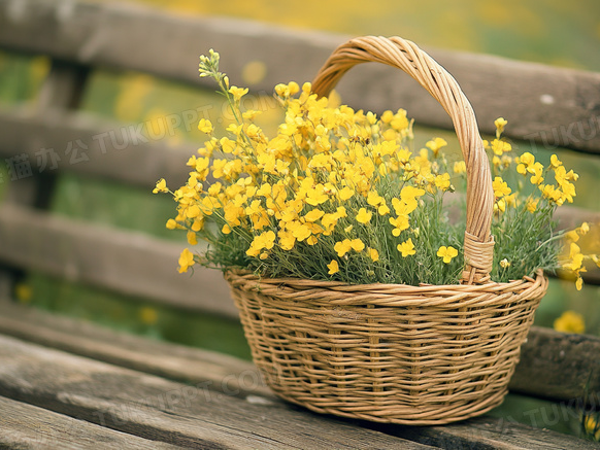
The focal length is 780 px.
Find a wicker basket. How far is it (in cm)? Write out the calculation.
Pixel: (396, 320)
Edges: (371, 419), (442, 70)
Size in the image = √((442 - 371)² + (419 - 70)²) = 356 px
True size ≈ 31.9 cm
Distance = focal length · true size / size in the image = 780 · 31.9 / 356 = 69.9 cm
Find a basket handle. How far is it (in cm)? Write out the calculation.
Pixel: (462, 127)
Edges: (371, 36), (489, 279)
Size in the image = √((489 - 371)² + (279 - 36)²) = 270 px
True size ≈ 23.6 cm
Distance = focal length · true size / size in the image = 780 · 23.6 / 270 = 68.2 cm
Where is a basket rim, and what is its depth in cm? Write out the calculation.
Pixel: (391, 290)
Edges: (230, 284), (542, 293)
Size in the image = √((542 - 230)² + (293 - 284)²) = 312 px
True size ≈ 27.0 cm
Distance = focal length · true size / size in the image = 780 · 27.0 / 312 = 67.5 cm
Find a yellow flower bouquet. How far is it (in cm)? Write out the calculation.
Pixel: (373, 244)
Edges: (200, 124), (519, 346)
Size in the image = √((519 - 200)² + (346 - 124)²) = 389 px
True size ≈ 35.1 cm
Distance = focal length · true size / size in the image = 780 · 35.1 / 389 = 70.4 cm
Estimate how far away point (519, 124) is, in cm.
92.3
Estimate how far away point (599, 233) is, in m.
0.869
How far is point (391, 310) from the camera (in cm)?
67.5
